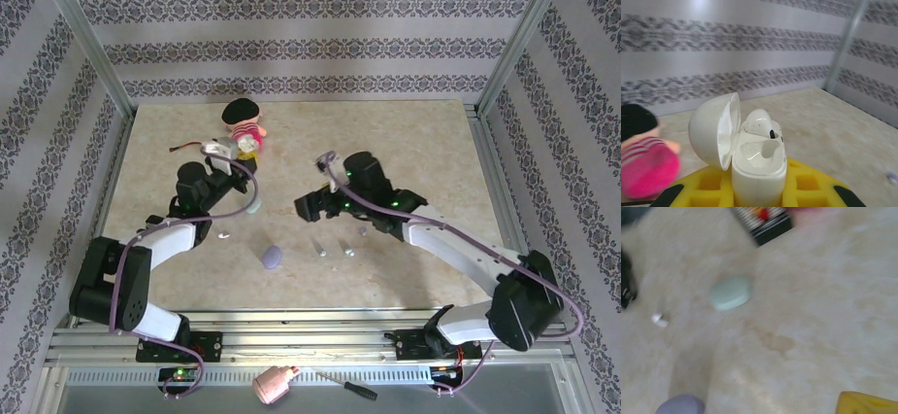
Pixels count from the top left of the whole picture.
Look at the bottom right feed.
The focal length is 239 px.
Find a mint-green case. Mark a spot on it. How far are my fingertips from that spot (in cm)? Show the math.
Where the fingertips would meet: pixel (726, 404), depth ≈ 9.3 cm
Mint-green case: pixel (730, 293), depth ≈ 32.9 cm
Forward = object depth - fingertip depth = 32.9 - 9.3 = 23.6 cm
Right of the fingertips ≈ 0.7 cm
Down from the fingertips ≈ -6.4 cm
Distance = sqrt(forward^2 + right^2 + down^2) = sqrt(23.6^2 + 0.7^2 + (-6.4)^2) = 24.5 cm
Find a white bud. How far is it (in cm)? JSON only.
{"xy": [659, 320], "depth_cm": 37.4}
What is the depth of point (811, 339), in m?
0.288
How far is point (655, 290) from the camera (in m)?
0.415
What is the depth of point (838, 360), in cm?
26.7
